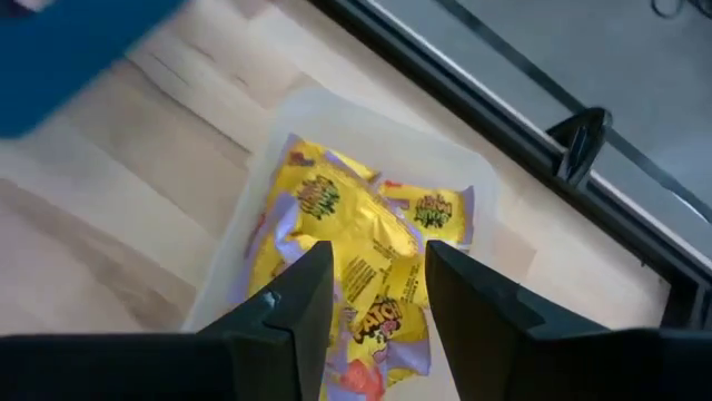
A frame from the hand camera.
depth reading for the spot at (114, 120) - 229 mm.
Euclidean the spot at (41, 84)–the spot at (606, 67) - 2039 mm.
the spot at (485, 28) distance from the spot at (345, 245) - 1641 mm.
